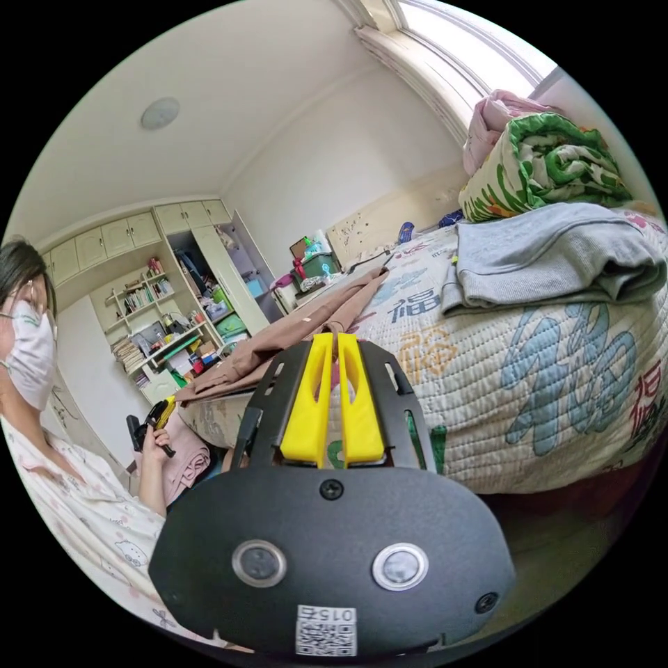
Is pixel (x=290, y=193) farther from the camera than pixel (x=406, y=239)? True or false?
true
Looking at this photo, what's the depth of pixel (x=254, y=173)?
roughly 10.5 ft
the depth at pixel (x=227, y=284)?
roughly 11.9 ft
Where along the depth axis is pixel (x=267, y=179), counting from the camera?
roughly 10.5 ft
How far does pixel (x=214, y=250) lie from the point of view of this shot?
roughly 11.5 ft
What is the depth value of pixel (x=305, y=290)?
roughly 10.6 ft
